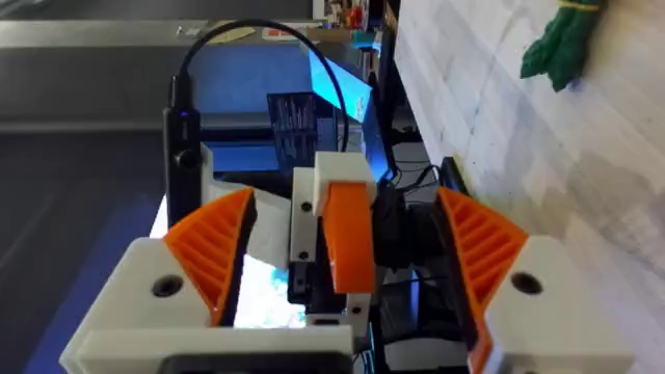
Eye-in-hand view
[INFO] estimated depth of the spot at (464, 143): 44.7cm.
[INFO] the spot at (244, 178) depth (from camera): 34.4cm.
[INFO] more remote of the spot at (488, 220) and the spot at (351, 299): The spot at (351, 299).
[INFO] distant one of the spot at (341, 83), the spot at (193, 184): The spot at (341, 83).
[INFO] distance camera to the spot at (22, 264): 237.9cm.
[INFO] the spot at (22, 264) ↔ the spot at (351, 299) distance: 291.3cm.
